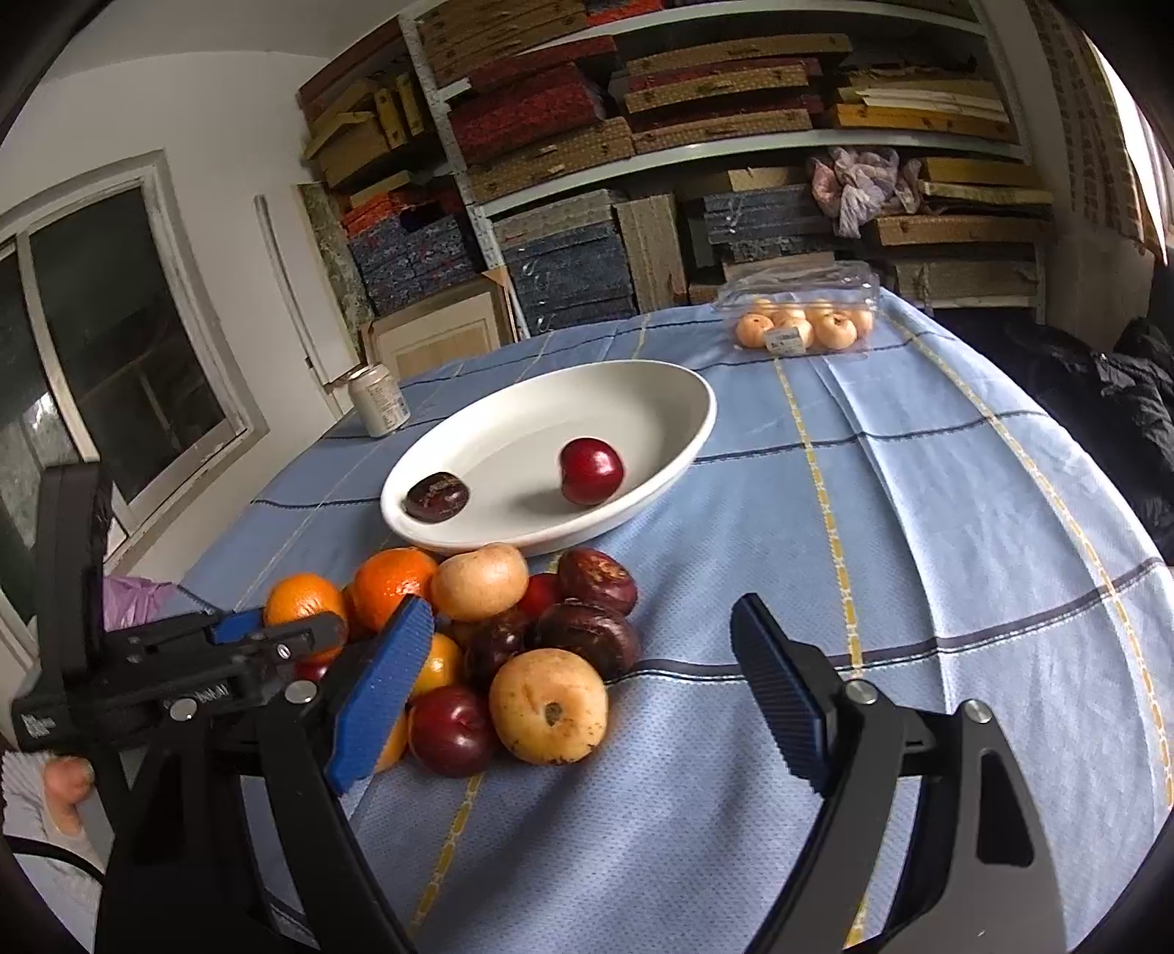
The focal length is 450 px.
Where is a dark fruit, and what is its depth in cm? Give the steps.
Position in the image: (588, 574)
Edges: (558, 565), (637, 591)
Apparent span = sqrt((637 - 558)^2 + (591 - 565)^2) = 83 px
Physical span: about 3.9 cm
Distance from the camera = focal length * physical span / apparent span = 450 * 3.9 / 83 = 21.1 cm
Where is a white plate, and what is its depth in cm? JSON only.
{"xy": [654, 412], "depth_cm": 36.0}
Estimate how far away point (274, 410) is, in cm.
127.4
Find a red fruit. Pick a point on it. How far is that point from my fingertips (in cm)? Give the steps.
Where the fingertips would meet: at (584, 607), depth: about 12.9 cm
Red fruit: at (593, 468), depth: about 26.3 cm
Forward = object depth - fingertip depth = 26.3 - 12.9 = 13.4 cm
Right of the fingertips: about 0.6 cm
Down from the fingertips: about -4.5 cm
Total distance = sqrt(forward^2 + right^2 + down^2) = sqrt(13.4^2 + 0.6^2 + (-4.5)^2) = 14.1 cm
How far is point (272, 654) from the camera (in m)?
0.15
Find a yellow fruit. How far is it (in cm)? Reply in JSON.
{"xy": [442, 667], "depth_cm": 18.5}
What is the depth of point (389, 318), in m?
1.50
